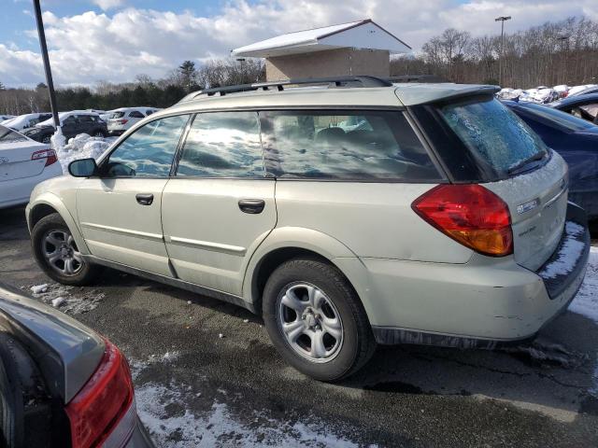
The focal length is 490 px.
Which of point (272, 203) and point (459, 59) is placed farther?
point (459, 59)

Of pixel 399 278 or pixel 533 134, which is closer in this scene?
pixel 399 278

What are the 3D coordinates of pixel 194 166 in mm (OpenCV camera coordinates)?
(-738, -407, 3504)

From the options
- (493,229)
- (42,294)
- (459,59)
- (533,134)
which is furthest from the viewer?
(459,59)

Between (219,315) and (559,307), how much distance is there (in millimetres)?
2529

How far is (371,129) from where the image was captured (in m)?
2.76

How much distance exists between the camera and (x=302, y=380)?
308 centimetres

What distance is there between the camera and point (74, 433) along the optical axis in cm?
133

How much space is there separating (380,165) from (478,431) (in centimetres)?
146

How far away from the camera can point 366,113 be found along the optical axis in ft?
9.05

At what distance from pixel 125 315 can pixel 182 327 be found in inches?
24.6

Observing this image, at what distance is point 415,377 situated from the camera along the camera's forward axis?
3041 mm

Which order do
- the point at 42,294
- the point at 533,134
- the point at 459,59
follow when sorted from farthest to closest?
the point at 459,59 > the point at 42,294 > the point at 533,134

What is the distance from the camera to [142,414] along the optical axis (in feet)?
9.27

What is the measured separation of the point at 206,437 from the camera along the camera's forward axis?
2.61 metres

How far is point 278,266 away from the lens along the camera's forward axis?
3.08 m

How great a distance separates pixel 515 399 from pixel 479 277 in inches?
35.5

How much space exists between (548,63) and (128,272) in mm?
69774

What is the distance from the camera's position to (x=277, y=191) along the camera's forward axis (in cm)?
296

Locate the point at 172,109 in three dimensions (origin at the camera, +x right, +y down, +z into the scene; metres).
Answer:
(-0.97, -0.88, 3.79)

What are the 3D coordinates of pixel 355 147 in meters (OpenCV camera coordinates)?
(0.32, -0.44, 2.80)

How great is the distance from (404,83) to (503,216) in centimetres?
136

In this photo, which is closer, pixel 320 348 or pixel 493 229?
pixel 493 229
